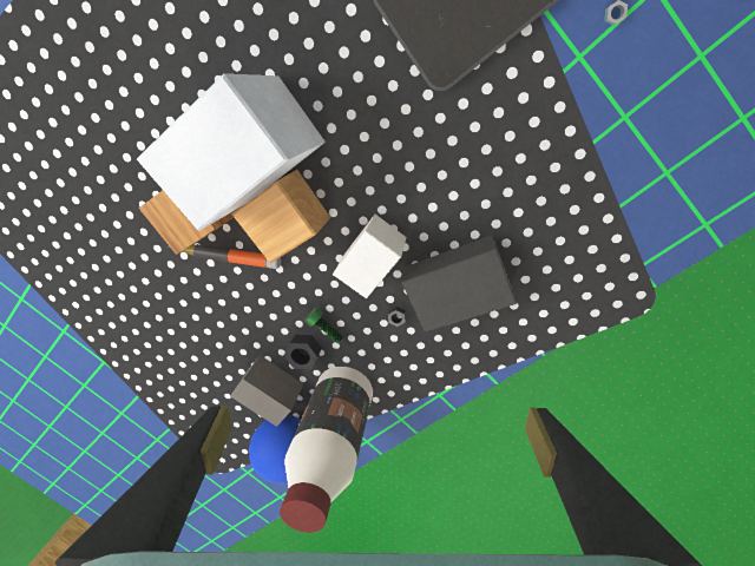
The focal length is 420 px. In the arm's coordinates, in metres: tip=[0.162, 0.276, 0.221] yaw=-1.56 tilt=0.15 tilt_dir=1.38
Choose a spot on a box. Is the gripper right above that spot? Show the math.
Box: at (458, 284)
Spot straight below the gripper: (415, 236)
Gap right in the picture ≈ 0.032 m
Gap up in the picture ≈ -0.022 m
Picture right, in the arm's axes = (cos(yaw), sin(yaw)) = (cos(-1.56), sin(-1.56)) = (0.011, -1.000)
Picture up, in the arm's axes = (-sin(yaw), cos(yaw)) = (1.000, 0.011)
Move = gap right × picture right + gap up × picture up = 0.032 × (0.011, -1.000) + (-0.022) × (1.000, 0.011) = (-0.022, -0.032) m
Goal = tip + move = (0.162, 0.276) + (-0.022, -0.032) = (0.140, 0.244) m
Distance to move = √((-0.022)² + (-0.032)²) = 0.039 m
Lined up (within 0.02 m)? 0.039 ≥ 0.02, so no
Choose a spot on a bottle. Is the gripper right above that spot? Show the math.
Bottle: at (326, 447)
Spot straight below the gripper: (415, 236)
Gap right in the picture ≈ -0.049 m
Gap up in the picture ≈ -0.122 m
Picture right, in the arm's axes = (cos(yaw), sin(yaw)) = (cos(-1.56), sin(-1.56)) = (0.011, -1.000)
Picture up, in the arm's axes = (-sin(yaw), cos(yaw)) = (1.000, 0.011)
Move = gap right × picture right + gap up × picture up = -0.049 × (0.011, -1.000) + (-0.122) × (1.000, 0.011) = (-0.123, 0.048) m
Goal = tip + move = (0.162, 0.276) + (-0.123, 0.048) = (0.039, 0.324) m
Distance to move = √((-0.123)² + 0.048²) = 0.132 m
Lined up (within 0.02 m)? 0.132 ≥ 0.02, so no
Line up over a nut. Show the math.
Nut: at (395, 321)
Spot straight below the gripper: (415, 236)
Gap right in the picture ≈ -0.013 m
Gap up in the picture ≈ -0.069 m
Picture right, in the arm's axes = (cos(yaw), sin(yaw)) = (cos(-1.56), sin(-1.56)) = (0.011, -1.000)
Picture up, in the arm's axes = (-sin(yaw), cos(yaw)) = (1.000, 0.011)
Move = gap right × picture right + gap up × picture up = -0.013 × (0.011, -1.000) + (-0.069) × (1.000, 0.011) = (-0.069, 0.012) m
Goal = tip + move = (0.162, 0.276) + (-0.069, 0.012) = (0.093, 0.288) m
Distance to move = √((-0.069)² + 0.012²) = 0.070 m
Lined up before the move (within 0.02 m)? 0.070 ≥ 0.02, so no
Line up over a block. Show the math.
Block: at (371, 256)
Spot straight below the gripper: (415, 236)
Gap right in the picture ≈ -0.026 m
Gap up in the picture ≈ -0.001 m
Picture right, in the arm's axes = (cos(yaw), sin(yaw)) = (cos(-1.56), sin(-1.56)) = (0.011, -1.000)
Picture up, in the arm's axes = (-sin(yaw), cos(yaw)) = (1.000, 0.011)
Move = gap right × picture right + gap up × picture up = -0.026 × (0.011, -1.000) + (-0.001) × (1.000, 0.011) = (-0.001, 0.026) m
Goal = tip + move = (0.162, 0.276) + (-0.001, 0.026) = (0.161, 0.302) m
Distance to move = √((-0.001)² + 0.026²) = 0.026 m
Lined up before the move (within 0.02 m)? 0.026 ≥ 0.02, so no
